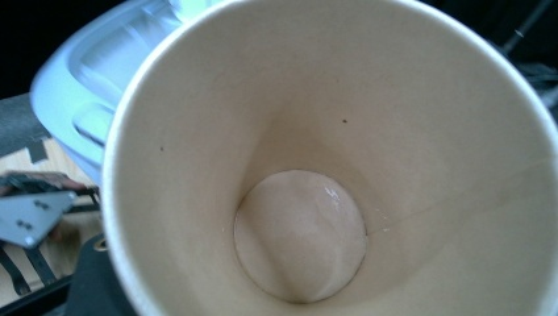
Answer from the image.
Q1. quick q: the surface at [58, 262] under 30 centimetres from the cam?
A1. No

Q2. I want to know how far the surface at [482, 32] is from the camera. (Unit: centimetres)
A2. 181

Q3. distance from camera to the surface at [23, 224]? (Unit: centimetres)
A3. 26

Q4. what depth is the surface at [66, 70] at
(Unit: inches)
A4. 8

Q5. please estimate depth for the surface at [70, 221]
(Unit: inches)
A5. 15

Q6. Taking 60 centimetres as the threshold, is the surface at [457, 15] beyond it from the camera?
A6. Yes

